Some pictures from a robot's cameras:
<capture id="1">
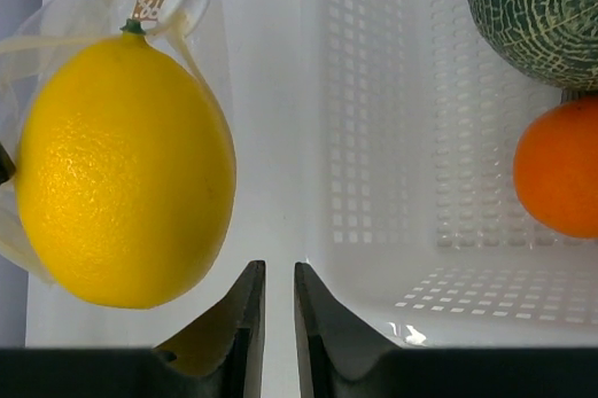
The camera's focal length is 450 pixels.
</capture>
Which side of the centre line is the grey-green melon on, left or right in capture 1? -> right
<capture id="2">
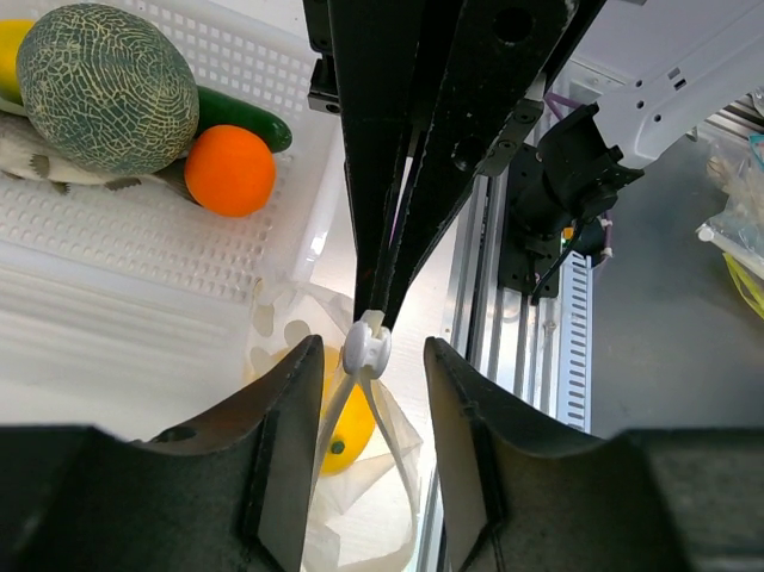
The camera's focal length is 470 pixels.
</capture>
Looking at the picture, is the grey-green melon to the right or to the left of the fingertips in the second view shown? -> left
